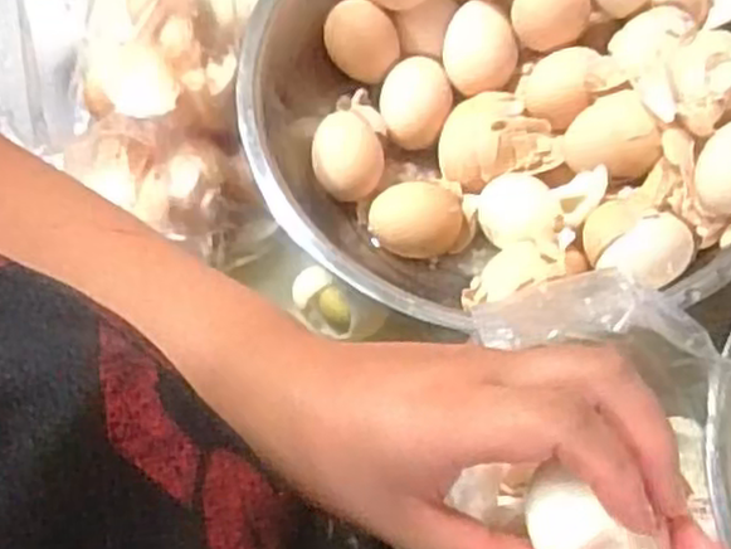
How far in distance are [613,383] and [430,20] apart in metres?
0.34

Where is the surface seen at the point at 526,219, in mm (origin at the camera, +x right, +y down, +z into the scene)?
(89, -27, 490)

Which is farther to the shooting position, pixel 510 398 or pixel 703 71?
pixel 703 71

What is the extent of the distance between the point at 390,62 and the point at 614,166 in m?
0.15

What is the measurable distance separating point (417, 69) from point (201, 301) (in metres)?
0.28

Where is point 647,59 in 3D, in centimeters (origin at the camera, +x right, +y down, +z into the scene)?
(14.7, -10.7, 47.5)

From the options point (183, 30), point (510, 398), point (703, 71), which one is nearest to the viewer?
point (510, 398)

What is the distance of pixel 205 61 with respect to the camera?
507mm

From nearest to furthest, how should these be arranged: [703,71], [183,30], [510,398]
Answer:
[510,398]
[703,71]
[183,30]

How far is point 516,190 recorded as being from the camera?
497 mm

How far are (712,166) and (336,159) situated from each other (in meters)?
0.20

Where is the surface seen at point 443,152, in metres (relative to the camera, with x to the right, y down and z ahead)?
(0.046, -0.066, 0.520)

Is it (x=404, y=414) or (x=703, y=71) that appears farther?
(x=703, y=71)

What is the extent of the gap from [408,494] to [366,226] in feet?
0.89

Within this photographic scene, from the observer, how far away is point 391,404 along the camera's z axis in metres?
0.26

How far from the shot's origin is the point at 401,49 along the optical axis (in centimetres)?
54.3

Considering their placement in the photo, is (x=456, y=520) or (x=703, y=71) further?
(x=703, y=71)

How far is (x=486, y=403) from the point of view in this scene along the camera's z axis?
25.1 centimetres

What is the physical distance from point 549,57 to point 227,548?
0.38 metres

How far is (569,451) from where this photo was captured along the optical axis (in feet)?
0.79

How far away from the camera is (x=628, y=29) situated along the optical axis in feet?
1.63

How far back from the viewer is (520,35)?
521 millimetres

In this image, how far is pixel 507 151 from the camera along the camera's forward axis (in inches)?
19.71
